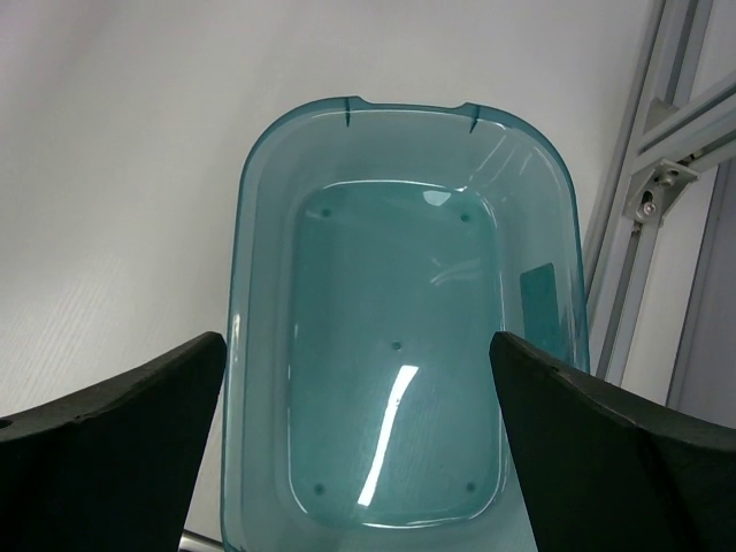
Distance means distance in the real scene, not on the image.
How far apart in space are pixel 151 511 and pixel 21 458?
0.151 ft

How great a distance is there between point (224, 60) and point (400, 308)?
0.947ft

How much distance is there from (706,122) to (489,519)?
342mm

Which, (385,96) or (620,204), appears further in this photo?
(385,96)

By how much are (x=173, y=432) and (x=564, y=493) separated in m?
0.091

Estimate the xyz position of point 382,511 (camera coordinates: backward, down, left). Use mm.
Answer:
(-375, 194, -12)

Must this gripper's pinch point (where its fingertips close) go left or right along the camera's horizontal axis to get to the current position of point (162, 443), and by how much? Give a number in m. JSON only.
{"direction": "left", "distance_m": 0.044}

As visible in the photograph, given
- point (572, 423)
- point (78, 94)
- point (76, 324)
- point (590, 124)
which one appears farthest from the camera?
point (590, 124)

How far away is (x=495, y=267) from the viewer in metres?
0.411

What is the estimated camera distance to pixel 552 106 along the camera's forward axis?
0.447 meters

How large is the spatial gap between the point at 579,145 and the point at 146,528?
1.531ft

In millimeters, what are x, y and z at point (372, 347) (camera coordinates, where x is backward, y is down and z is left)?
(-395, 60, -4)

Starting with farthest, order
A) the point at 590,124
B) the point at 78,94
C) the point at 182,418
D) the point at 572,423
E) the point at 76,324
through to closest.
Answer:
the point at 590,124 → the point at 78,94 → the point at 76,324 → the point at 182,418 → the point at 572,423

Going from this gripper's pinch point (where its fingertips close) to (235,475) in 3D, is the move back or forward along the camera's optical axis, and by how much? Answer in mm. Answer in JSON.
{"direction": "forward", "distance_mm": 157}

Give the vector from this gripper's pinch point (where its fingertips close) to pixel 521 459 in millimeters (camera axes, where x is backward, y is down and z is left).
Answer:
(27, 29, -46)

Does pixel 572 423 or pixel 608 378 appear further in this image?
pixel 608 378

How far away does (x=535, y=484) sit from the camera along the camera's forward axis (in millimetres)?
112

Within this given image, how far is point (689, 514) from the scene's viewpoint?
61mm

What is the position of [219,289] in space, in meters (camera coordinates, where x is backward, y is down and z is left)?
(-0.392, 0.008, 0.130)

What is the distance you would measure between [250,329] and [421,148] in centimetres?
20.0

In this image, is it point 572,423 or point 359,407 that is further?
point 359,407

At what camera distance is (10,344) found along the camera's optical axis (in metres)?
0.371

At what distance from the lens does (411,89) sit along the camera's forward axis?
43.7 cm

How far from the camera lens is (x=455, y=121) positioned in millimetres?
341

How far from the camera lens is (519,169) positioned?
361 mm

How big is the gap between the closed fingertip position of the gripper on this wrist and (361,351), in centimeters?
24.9

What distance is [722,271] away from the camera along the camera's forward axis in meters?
0.431
